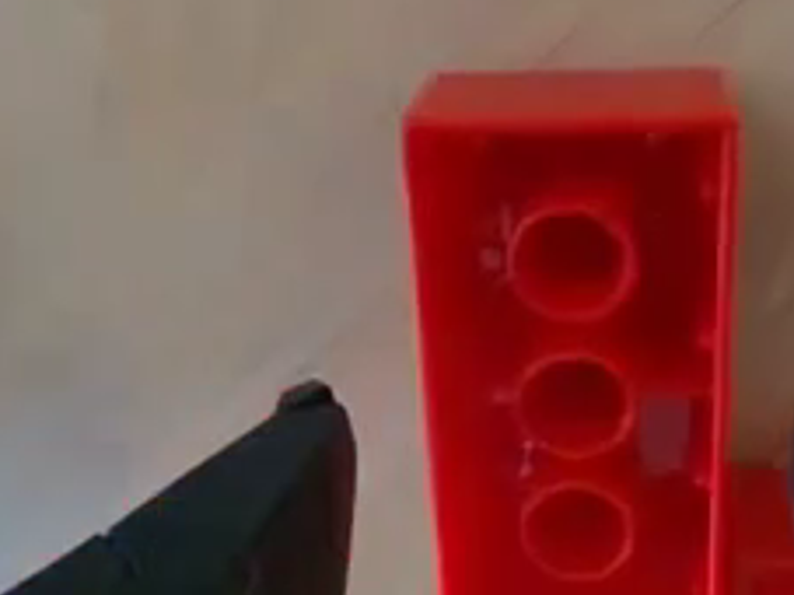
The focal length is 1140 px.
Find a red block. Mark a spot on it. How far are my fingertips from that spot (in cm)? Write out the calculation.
Where the fingertips would meet: at (580, 440), depth ≈ 11.0 cm
Red block: at (568, 358), depth ≈ 12.3 cm
Forward = object depth - fingertip depth = 12.3 - 11.0 = 1.3 cm
Right of the fingertips ≈ 0.0 cm
Down from the fingertips ≈ -0.6 cm
Total distance = √(forward² + right² + down²) = √(1.3² + 0.0² + (-0.6)²) = 1.4 cm
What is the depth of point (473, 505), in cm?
13.4
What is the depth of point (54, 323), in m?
0.151
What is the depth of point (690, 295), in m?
0.120
